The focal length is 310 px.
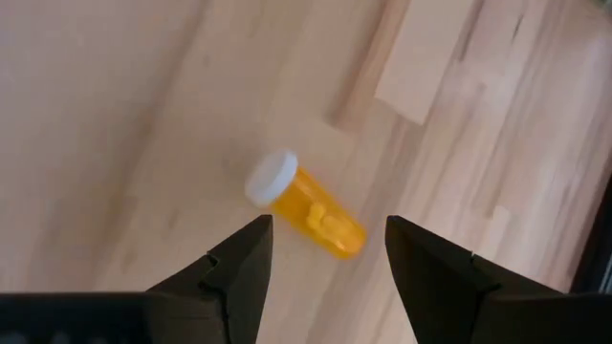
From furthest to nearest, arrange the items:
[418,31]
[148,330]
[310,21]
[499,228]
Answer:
[499,228] > [418,31] > [310,21] > [148,330]

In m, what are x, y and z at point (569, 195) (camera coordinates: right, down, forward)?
(0.242, 0.019, 0.276)

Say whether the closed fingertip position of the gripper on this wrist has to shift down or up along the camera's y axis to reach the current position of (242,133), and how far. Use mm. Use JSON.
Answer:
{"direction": "up", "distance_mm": 37}

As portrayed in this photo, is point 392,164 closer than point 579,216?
Yes

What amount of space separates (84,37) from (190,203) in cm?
7.3

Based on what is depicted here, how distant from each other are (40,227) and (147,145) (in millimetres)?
47

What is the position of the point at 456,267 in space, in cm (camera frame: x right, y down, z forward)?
(3.4, 2.0, 6.7)

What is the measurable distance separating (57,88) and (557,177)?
1.133 feet

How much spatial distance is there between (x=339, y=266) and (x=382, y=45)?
125mm

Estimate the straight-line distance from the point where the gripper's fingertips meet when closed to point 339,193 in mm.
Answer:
60

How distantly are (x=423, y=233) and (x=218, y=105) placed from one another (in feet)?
0.32

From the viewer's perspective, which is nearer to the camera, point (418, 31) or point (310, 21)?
point (310, 21)

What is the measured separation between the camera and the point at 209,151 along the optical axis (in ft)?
0.44

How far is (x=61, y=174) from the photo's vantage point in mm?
112

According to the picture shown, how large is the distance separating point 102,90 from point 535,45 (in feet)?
0.93

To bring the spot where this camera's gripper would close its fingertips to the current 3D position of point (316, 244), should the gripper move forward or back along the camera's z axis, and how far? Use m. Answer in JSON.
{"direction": "forward", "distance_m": 0.055}

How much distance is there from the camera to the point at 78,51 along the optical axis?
0.363 ft

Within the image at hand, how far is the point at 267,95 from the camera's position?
0.470 ft

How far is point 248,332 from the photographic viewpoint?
0.247ft

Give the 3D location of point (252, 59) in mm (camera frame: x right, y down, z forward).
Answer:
(-23, -52, 138)

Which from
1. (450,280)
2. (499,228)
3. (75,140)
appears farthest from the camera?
(499,228)

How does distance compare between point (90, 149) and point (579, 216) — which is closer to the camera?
point (90, 149)

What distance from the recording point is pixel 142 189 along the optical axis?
0.12 metres

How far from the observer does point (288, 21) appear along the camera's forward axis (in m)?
0.14

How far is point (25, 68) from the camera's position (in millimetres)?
105

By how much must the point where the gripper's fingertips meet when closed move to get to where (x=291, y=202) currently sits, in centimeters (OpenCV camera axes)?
(-1.6, -0.6, 3.2)

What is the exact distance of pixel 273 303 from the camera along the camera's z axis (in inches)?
6.18
